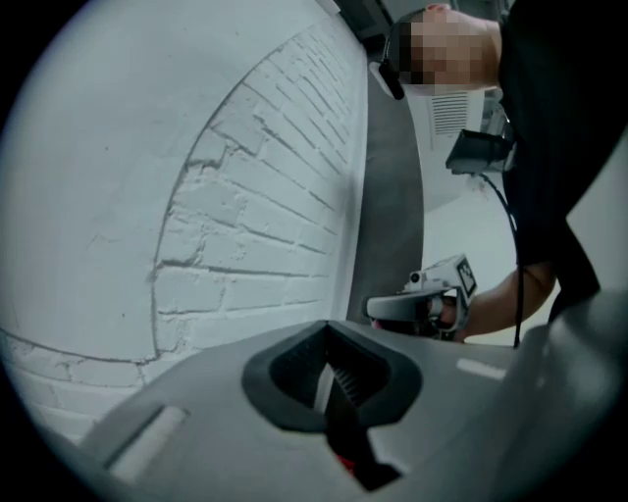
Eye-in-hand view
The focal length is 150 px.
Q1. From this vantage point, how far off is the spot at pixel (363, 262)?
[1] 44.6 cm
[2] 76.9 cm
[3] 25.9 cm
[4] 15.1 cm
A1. 1

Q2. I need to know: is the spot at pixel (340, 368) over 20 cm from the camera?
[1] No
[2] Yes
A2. 1

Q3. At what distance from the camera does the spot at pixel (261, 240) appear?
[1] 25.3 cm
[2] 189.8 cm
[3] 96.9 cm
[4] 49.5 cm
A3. 1

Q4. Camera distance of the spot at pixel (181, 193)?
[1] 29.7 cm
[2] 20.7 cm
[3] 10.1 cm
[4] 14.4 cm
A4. 4

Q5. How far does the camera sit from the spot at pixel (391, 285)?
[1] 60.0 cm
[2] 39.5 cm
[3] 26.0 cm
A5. 2

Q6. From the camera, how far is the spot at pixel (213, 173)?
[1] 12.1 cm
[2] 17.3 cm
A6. 2

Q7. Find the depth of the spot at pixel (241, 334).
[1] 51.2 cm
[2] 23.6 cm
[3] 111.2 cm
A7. 2

